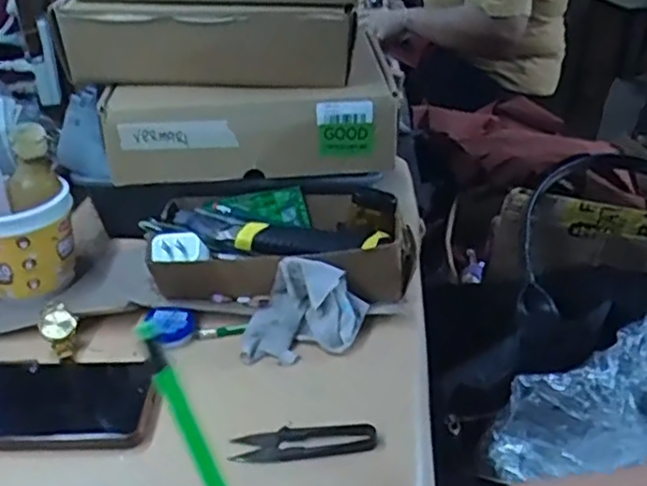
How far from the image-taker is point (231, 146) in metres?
0.59

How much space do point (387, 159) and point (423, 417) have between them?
23.9cm

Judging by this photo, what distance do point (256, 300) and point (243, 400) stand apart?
0.370 feet

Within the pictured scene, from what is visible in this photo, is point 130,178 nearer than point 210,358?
No

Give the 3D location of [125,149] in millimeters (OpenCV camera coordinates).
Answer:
(-178, -83, 587)

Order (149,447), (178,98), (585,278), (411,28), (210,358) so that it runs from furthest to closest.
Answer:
(411,28) → (585,278) → (178,98) → (210,358) → (149,447)

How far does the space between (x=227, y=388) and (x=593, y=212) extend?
44.1cm

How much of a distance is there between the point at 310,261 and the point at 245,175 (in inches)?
4.35

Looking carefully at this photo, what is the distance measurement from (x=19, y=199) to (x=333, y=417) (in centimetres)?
33.5

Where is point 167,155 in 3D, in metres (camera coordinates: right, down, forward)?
(-0.140, -0.079, 0.591)

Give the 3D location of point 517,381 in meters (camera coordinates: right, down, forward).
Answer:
(0.169, 0.120, 0.598)

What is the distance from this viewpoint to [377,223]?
610 millimetres

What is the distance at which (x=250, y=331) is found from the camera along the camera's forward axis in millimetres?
546

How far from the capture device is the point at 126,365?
0.52 meters

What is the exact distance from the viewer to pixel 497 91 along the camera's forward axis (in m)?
1.67

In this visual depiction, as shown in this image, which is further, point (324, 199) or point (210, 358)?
point (324, 199)

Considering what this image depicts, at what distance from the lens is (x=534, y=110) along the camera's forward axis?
1.45 meters

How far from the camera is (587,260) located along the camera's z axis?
745mm

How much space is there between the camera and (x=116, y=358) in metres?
0.52

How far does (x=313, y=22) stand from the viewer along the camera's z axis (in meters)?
0.56

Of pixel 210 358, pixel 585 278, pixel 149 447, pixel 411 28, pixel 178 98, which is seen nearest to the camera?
pixel 149 447

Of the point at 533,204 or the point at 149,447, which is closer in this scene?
the point at 149,447

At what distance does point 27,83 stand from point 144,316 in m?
0.37
